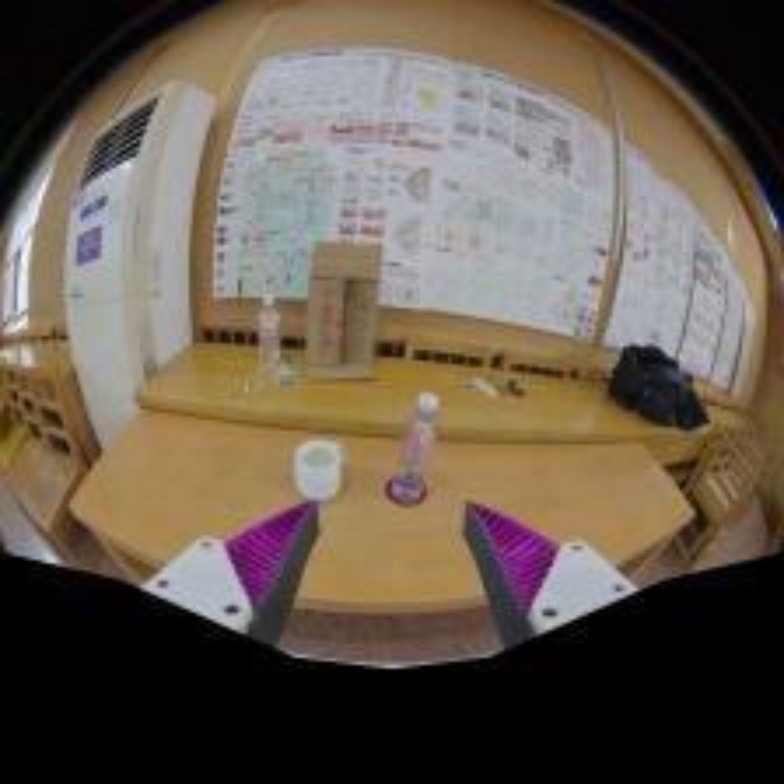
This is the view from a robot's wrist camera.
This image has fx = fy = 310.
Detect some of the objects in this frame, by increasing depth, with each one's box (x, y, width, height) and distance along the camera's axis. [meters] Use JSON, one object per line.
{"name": "clear plastic bottle", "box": [392, 392, 49, 112], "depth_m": 0.505}
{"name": "white mug", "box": [294, 441, 52, 59], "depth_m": 0.599}
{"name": "cardboard box", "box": [308, 242, 74, 140], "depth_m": 0.875}
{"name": "clear plastic bottle", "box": [259, 294, 21, 74], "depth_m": 0.882}
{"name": "large paper poster", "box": [214, 49, 398, 291], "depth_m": 0.924}
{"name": "wooden chair", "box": [406, 336, 88, 35], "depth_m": 1.189}
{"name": "wooden chair", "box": [504, 350, 77, 32], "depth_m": 1.250}
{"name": "wooden chair", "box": [592, 364, 20, 18], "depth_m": 1.306}

